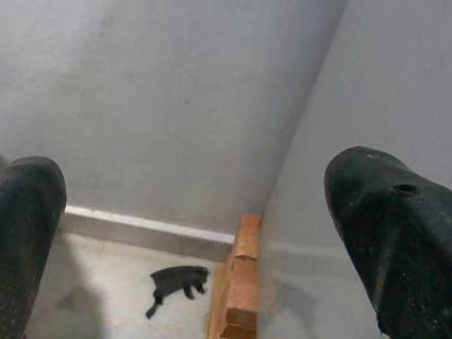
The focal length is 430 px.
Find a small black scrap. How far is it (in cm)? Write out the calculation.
Pixel: (171, 280)
Edge pixels: (154, 294), (208, 270)
Apparent size = sqrt((208 - 154)^2 + (294 - 270)^2) = 59 px
Physical size: about 12.2 cm
Distance = focal length * physical size / apparent size = 430 * 12.2 / 59 = 88.9 cm
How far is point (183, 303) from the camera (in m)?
0.858
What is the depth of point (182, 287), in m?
0.876
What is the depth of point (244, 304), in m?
0.680
